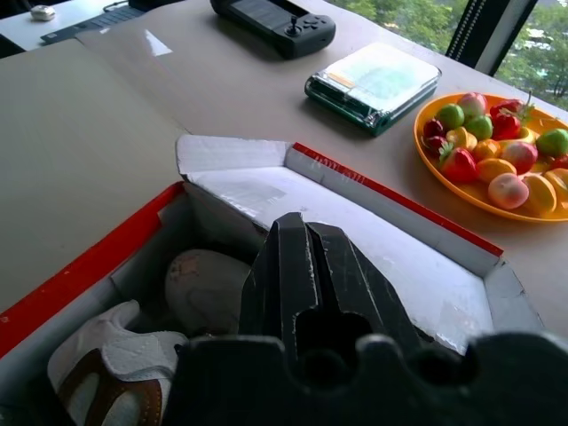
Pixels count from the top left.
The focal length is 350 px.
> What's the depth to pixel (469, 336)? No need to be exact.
Pixel (469, 336) sits about 15 centimetres away.
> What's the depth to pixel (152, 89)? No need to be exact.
Pixel (152, 89) sits about 43 centimetres away.
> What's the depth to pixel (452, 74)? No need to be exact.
Pixel (452, 74) sits about 49 centimetres away.
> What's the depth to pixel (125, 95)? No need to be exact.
Pixel (125, 95) sits about 42 centimetres away.
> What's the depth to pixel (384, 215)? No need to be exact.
Pixel (384, 215) sits about 25 centimetres away.
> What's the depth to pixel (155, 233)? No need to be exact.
Pixel (155, 233) sits about 20 centimetres away.
